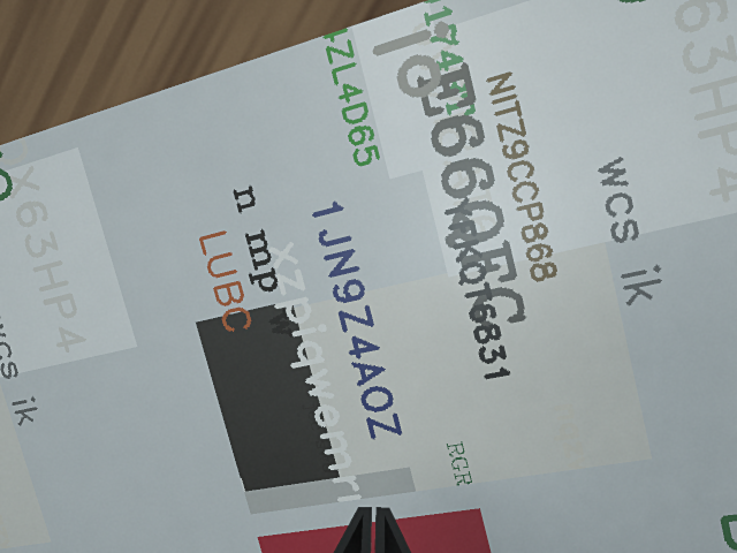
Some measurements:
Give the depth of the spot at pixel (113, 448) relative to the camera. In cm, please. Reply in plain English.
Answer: Measured from the camera, the spot at pixel (113, 448) is 18.0 centimeters away.
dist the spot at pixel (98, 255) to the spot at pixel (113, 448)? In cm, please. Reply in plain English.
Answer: The distance separating the spot at pixel (98, 255) and the spot at pixel (113, 448) is roughly 5.7 centimeters.
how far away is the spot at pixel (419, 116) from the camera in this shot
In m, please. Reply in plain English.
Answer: The camera is separated from the spot at pixel (419, 116) by 0.146 meters.
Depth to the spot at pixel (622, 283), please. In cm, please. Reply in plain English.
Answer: From the lens, the spot at pixel (622, 283) is about 14.2 centimeters away.
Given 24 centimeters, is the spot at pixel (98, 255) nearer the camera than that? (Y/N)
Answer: Y.
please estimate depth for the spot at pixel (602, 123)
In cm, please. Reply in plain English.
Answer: In this image, the depth of the spot at pixel (602, 123) is roughly 13.8 centimeters.
